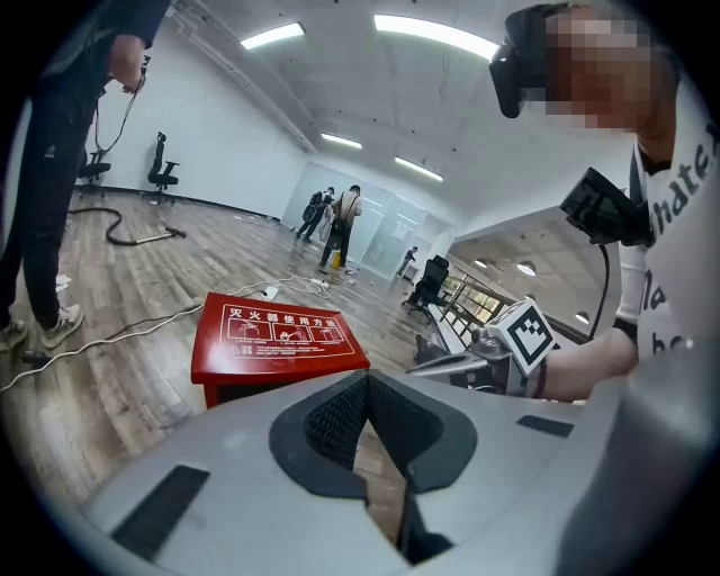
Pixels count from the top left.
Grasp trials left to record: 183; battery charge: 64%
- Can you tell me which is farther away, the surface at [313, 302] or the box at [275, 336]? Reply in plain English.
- The surface at [313, 302] is the more distant one.
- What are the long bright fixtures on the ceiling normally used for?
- Lighting the room
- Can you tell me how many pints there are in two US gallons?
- There are 16 US pints in two US gallons.
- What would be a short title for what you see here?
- People at Work in a Sparse Office
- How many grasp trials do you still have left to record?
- There are 183 grasp trials left to record.
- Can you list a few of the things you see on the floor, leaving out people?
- Red box, cables, black hose, office chairs
